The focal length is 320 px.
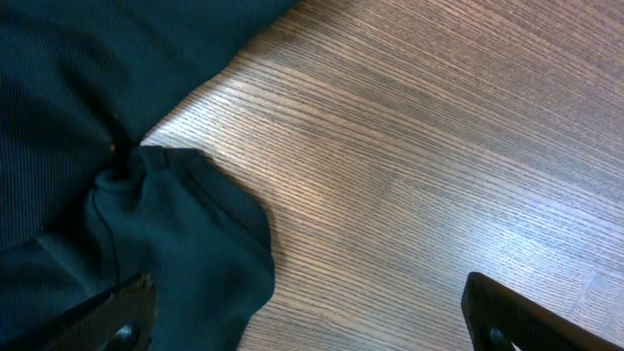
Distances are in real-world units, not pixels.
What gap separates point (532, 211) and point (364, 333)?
5.12 inches

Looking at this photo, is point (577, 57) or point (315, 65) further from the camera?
point (577, 57)

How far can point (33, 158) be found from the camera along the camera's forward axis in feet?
0.406

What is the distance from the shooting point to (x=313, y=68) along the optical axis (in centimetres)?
16.3

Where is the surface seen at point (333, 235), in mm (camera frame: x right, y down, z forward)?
(11, 33, 180)

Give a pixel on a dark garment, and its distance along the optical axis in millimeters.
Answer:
[146, 224], 142 millimeters

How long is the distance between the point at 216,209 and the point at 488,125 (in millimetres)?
157

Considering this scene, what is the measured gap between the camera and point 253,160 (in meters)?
0.166

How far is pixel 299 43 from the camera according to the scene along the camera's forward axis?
0.159 meters

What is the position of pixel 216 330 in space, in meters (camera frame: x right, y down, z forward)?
(-0.050, 0.079, 0.162)

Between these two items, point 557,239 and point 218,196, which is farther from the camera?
point 557,239

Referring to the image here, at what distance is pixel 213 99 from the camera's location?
158 millimetres

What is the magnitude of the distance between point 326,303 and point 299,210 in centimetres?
6.0

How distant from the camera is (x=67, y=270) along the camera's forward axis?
0.133 metres

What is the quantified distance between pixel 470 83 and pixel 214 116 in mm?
140

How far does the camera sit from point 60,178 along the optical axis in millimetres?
129

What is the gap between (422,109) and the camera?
0.175m

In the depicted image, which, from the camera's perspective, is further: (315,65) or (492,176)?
(492,176)
